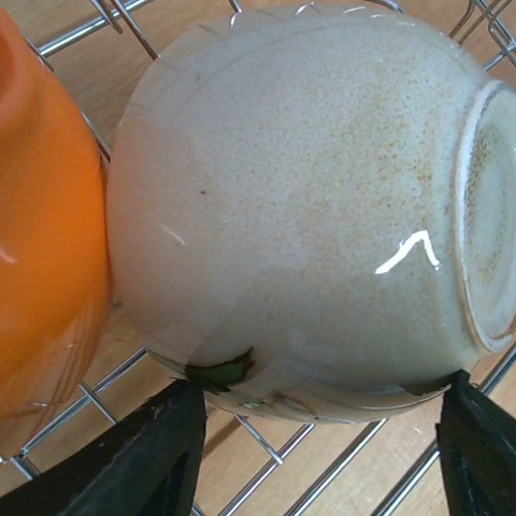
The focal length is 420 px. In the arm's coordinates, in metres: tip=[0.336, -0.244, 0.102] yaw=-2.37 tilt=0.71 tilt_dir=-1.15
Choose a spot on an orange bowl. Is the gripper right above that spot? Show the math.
Orange bowl: pixel (46, 185)
Going straight down, the gripper lands at: (319, 403)
Offset right in the image ≈ -0.054 m
Offset up in the image ≈ 0.039 m
Image right, in the arm's axes = (cos(yaw), sin(yaw)) = (cos(-2.37), sin(-2.37)) = (-0.717, -0.697)
Image up, in the arm's axes = (-sin(yaw), cos(yaw)) = (0.697, -0.717)
Move = offset right × image right + offset up × image up = -0.054 × (-0.717, -0.697) + 0.039 × (0.697, -0.717) = (0.066, 0.010) m
Goal = tip + move = (0.336, -0.244) + (0.066, 0.010) = (0.402, -0.234) m
Distance to move = √(0.066² + 0.010²) = 0.067 m
Lined up (within 0.02 m)? 0.067 ≥ 0.02, so no
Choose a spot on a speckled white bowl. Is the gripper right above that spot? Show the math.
Speckled white bowl: pixel (321, 185)
Going straight down, the gripper lands at: (319, 403)
Offset right in the image ≈ -0.009 m
Offset up in the image ≈ 0.039 m
Image right, in the arm's axes = (cos(yaw), sin(yaw)) = (cos(-2.37), sin(-2.37)) = (-0.717, -0.697)
Image up, in the arm's axes = (-sin(yaw), cos(yaw)) = (0.697, -0.717)
Move = offset right × image right + offset up × image up = -0.009 × (-0.717, -0.697) + 0.039 × (0.697, -0.717) = (0.034, -0.022) m
Goal = tip + move = (0.336, -0.244) + (0.034, -0.022) = (0.370, -0.266) m
Distance to move = √(0.034² + (-0.022)²) = 0.040 m
Lined up (within 0.02 m)? 0.040 ≥ 0.02, so no
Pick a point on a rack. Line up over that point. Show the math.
Rack: pixel (490, 18)
Going straight down, the gripper lands at: (319, 403)
Offset right in the image ≈ 0.129 m
Offset up in the image ≈ 0.206 m
Image right, in the arm's axes = (cos(yaw), sin(yaw)) = (cos(-2.37), sin(-2.37)) = (-0.717, -0.697)
Image up, in the arm's axes = (-sin(yaw), cos(yaw)) = (0.697, -0.717)
Move = offset right × image right + offset up × image up = 0.129 × (-0.717, -0.697) + 0.206 × (0.697, -0.717) = (0.051, -0.238) m
Goal = tip + move = (0.336, -0.244) + (0.051, -0.238) = (0.387, -0.482) m
Distance to move = √(0.051² + (-0.238)²) = 0.243 m
Lined up already (within 0.02 m)? 0.243 ≥ 0.02, so no
